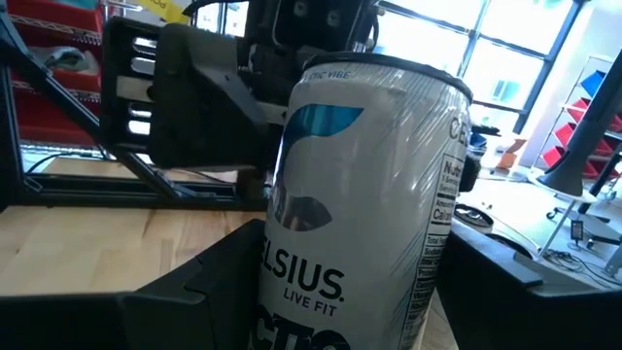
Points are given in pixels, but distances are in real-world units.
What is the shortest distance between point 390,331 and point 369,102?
0.191ft

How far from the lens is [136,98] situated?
14.5cm

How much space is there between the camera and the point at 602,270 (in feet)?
8.62

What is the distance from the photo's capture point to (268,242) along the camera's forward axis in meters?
0.09

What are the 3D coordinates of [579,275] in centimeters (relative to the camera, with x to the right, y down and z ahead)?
(206.7, 79.0, 245.7)

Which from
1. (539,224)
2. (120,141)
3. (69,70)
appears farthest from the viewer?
(539,224)

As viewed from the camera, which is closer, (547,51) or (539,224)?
(539,224)

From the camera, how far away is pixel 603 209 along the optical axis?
10.699 ft

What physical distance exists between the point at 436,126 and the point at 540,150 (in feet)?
15.70

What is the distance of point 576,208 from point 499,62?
1.98 metres

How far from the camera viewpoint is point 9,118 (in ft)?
1.36

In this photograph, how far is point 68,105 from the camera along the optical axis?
17.07 inches

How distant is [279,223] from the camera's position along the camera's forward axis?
84mm

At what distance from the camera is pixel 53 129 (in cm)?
168.8

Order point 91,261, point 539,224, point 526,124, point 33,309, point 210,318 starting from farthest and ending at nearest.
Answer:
point 526,124
point 539,224
point 91,261
point 210,318
point 33,309

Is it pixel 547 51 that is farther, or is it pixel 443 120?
pixel 547 51

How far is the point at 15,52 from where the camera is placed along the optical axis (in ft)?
1.28

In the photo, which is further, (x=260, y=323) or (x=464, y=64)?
(x=464, y=64)

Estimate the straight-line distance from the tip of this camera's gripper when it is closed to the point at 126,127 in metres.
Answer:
0.12

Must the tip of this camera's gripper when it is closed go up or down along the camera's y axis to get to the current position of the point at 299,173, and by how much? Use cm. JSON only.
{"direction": "up", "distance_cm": 1.9}

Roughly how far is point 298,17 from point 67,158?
652 mm

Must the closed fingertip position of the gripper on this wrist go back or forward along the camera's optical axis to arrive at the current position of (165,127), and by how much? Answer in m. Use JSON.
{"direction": "forward", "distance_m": 0.020}

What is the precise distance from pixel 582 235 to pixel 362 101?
396.1 centimetres

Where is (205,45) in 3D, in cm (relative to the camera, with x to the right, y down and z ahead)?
(-4.6, -5.4, 12.9)

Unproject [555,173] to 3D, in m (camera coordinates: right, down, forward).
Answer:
(1.498, -0.011, 1.964)

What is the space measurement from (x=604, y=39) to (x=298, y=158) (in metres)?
5.24

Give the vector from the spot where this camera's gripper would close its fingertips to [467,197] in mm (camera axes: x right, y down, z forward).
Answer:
(1641, 228, 3333)
